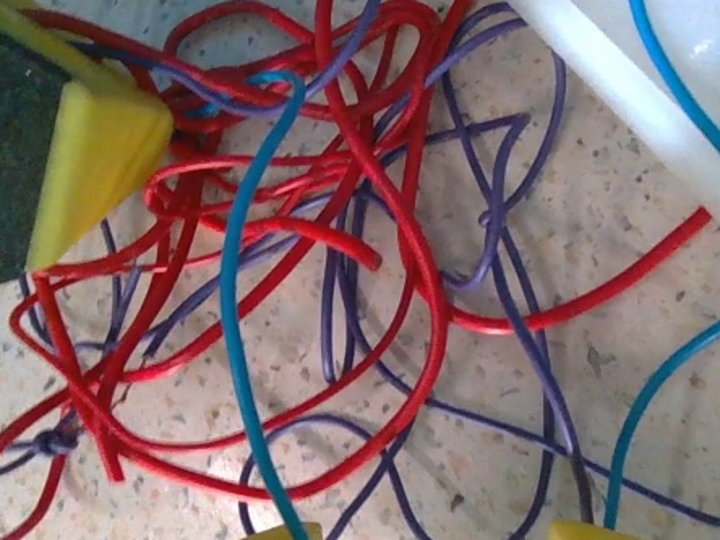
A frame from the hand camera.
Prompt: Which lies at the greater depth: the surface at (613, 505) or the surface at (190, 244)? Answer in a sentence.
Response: The surface at (190, 244) is deeper.

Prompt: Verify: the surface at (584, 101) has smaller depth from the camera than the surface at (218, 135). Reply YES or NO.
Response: YES

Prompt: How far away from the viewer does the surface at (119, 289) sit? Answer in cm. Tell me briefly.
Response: Estimated at 15.5 centimeters.

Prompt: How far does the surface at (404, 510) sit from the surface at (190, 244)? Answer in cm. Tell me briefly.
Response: Looks like 7.1 centimeters.

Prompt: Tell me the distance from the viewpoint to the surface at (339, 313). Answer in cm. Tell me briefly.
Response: Looks like 13.3 centimeters.

